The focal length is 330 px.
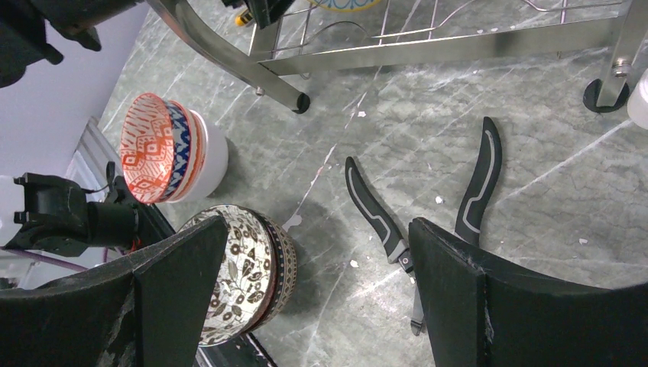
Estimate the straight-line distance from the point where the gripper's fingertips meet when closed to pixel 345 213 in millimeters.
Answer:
168

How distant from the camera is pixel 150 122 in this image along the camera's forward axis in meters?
0.39

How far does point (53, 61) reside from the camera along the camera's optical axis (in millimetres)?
223

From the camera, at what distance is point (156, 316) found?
3.54 inches

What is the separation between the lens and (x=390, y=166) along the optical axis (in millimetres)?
300

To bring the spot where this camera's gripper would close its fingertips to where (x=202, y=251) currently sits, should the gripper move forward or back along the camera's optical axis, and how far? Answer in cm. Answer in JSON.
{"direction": "back", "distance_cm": 2.7}

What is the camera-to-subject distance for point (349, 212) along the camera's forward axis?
31.4 centimetres

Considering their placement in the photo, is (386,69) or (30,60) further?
(386,69)

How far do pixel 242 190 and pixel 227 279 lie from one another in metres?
0.14

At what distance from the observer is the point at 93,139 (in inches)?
24.56

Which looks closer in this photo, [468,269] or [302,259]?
[468,269]

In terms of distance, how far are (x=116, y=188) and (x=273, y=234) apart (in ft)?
1.25

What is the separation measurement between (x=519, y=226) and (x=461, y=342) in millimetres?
180

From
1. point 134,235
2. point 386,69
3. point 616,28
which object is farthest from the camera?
point 134,235

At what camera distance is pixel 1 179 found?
353 mm

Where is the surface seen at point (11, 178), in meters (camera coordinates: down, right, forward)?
(-0.004, -0.350, 0.361)

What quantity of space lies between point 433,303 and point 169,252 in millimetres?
87

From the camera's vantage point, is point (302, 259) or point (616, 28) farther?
point (302, 259)

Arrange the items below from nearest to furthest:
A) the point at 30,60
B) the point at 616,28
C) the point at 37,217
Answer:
the point at 616,28
the point at 30,60
the point at 37,217

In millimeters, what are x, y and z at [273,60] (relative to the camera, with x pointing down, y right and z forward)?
(-109, -51, 299)

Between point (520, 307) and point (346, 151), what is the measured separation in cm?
27.1

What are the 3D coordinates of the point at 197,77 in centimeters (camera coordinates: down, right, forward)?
(-15.2, -19.3, 48.1)

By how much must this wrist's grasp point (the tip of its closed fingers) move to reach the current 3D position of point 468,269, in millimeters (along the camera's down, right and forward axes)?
(4, 42, -64)

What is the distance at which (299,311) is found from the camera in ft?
1.07

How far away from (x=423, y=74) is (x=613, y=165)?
0.512 ft

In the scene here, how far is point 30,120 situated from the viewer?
1.906 ft

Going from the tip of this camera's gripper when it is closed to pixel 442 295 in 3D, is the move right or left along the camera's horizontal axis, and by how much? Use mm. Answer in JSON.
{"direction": "right", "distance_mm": 41}
